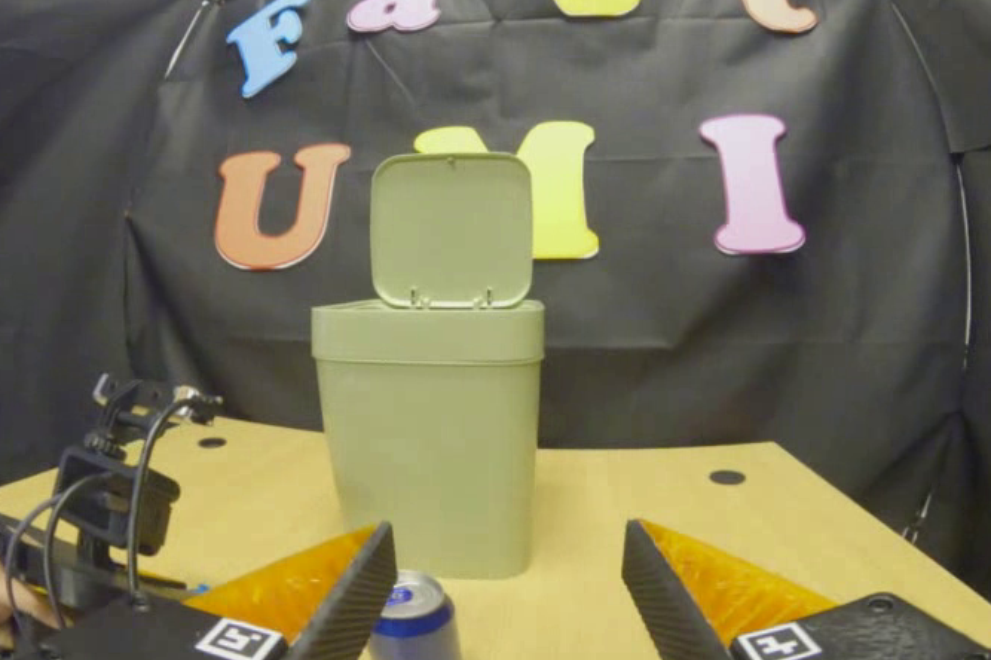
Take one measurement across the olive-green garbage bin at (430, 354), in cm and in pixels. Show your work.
Physical span ≈ 18.5 cm
Edges: (317, 365), (540, 365)
Span in the image = 540 - 317 = 223 px
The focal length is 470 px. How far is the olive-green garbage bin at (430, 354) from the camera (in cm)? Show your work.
Distance from the camera = focal length × physical span / span in the image = 470 × 18.5 / 223 = 39.0 cm
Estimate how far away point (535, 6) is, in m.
0.81
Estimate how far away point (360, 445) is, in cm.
37.8
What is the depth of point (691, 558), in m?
0.11
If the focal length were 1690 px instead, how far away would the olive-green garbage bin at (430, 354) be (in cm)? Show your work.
Distance from the camera = focal length × physical span / span in the image = 1690 × 18.5 / 223 = 140.2 cm
